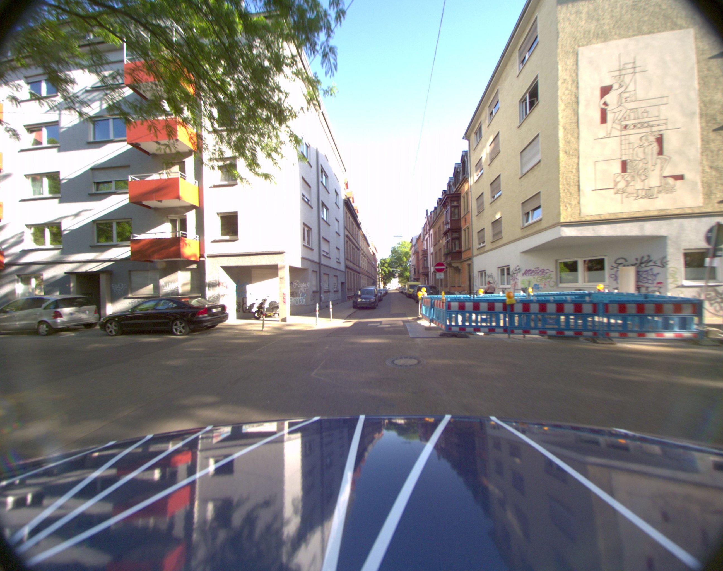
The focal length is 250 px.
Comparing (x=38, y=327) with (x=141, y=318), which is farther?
(x=38, y=327)

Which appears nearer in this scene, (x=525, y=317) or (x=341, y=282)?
(x=525, y=317)

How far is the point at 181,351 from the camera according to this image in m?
7.64

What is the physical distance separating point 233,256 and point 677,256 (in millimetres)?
18391

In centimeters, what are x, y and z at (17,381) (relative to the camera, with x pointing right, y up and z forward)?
(-758, -205, 557)

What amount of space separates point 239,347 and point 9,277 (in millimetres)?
17203

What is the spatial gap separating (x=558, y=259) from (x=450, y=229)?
14251mm

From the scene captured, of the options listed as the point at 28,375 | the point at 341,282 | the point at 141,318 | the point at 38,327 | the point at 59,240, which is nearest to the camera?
the point at 28,375

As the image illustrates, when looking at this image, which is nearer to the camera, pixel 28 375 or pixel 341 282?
pixel 28 375

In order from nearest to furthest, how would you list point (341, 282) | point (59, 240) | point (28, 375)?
1. point (28, 375)
2. point (59, 240)
3. point (341, 282)

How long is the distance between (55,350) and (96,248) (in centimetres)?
752

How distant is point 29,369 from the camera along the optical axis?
21.2 feet

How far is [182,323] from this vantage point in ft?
29.7

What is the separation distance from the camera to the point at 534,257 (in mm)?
13246

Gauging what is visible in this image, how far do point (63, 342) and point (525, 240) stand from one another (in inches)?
813

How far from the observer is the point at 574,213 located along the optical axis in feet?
33.6

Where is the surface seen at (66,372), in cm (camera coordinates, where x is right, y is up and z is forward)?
(-710, -201, 608)

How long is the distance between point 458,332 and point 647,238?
26.4 ft

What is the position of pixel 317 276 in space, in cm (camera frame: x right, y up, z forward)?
(-311, 79, 1751)

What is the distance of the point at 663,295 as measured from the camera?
31.7 ft

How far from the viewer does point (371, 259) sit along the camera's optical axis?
62235 millimetres

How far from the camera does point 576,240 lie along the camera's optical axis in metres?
10.2

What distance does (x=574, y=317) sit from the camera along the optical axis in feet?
21.6
